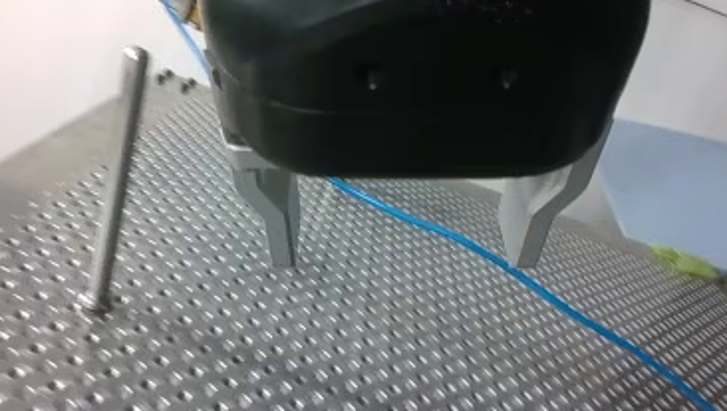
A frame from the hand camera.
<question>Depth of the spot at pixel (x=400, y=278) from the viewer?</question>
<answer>Roughly 0.519 meters.</answer>
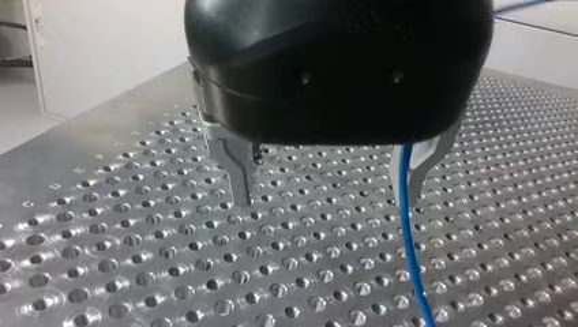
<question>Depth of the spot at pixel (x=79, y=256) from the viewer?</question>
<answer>Roughly 0.201 meters.</answer>
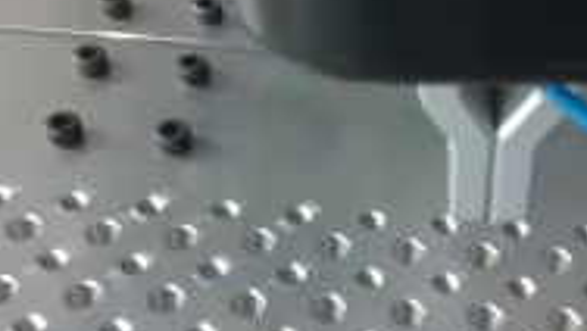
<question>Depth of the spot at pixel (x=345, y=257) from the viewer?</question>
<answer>Roughly 0.250 meters.</answer>
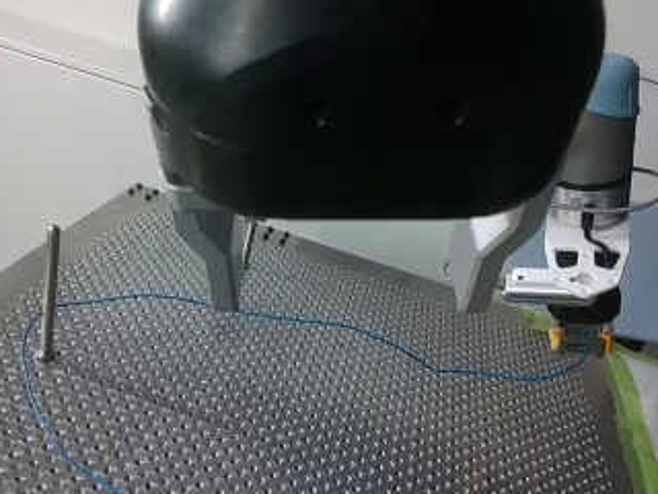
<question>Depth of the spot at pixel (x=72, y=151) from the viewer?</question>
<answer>Roughly 1.604 meters.</answer>
